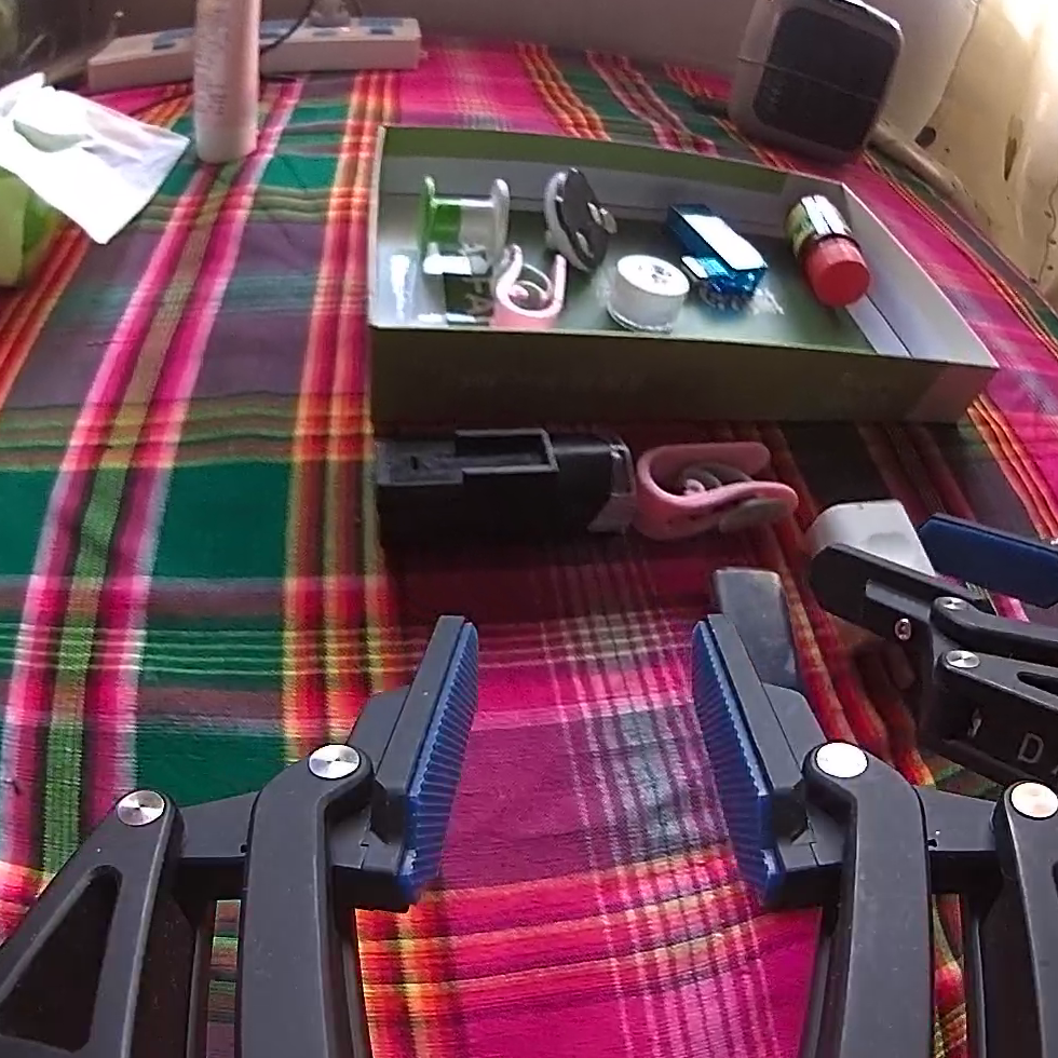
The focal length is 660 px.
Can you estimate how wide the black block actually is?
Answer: 29 millimetres
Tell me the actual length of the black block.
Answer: 65 millimetres
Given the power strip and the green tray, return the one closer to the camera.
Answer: the green tray
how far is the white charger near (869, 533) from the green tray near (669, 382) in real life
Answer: 75 millimetres
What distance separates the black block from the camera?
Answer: 160 millimetres
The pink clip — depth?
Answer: 179 millimetres
